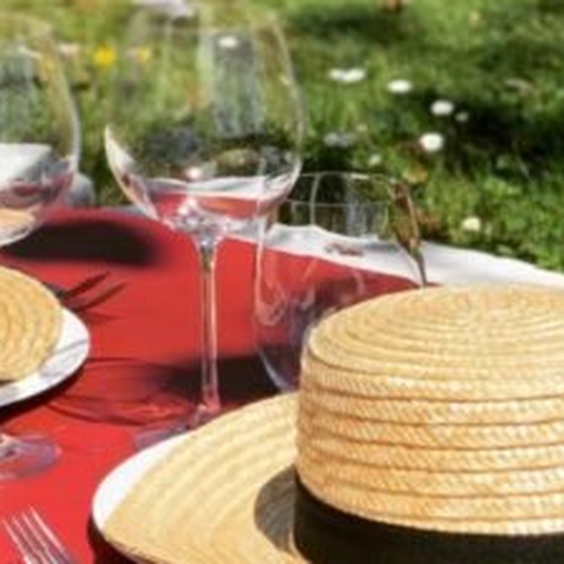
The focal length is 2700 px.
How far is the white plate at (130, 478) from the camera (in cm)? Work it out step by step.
Edges: (185, 433), (96, 531)
Physical size ≈ 9.7 cm
Size in pixels = √((185 - 96)² + (531 - 433)²) = 132 px
Distance = focal length · physical size / size in pixels = 2700 · 9.7 / 132 = 198.4 cm
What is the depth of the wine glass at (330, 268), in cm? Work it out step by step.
Edges: (296, 181), (296, 384)
Physical size ≈ 16.5 cm
Size in pixels = 384 - 181 = 203 px
Distance = focal length · physical size / size in pixels = 2700 · 16.5 / 203 = 219.5 cm
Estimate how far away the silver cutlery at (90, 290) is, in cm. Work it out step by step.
Edges: (53, 294), (126, 282)
Physical size ≈ 6.9 cm
Size in pixels = √((126 - 53)² + (294 - 282)²) = 74 px
Distance = focal length · physical size / size in pixels = 2700 · 6.9 / 74 = 251.8 cm
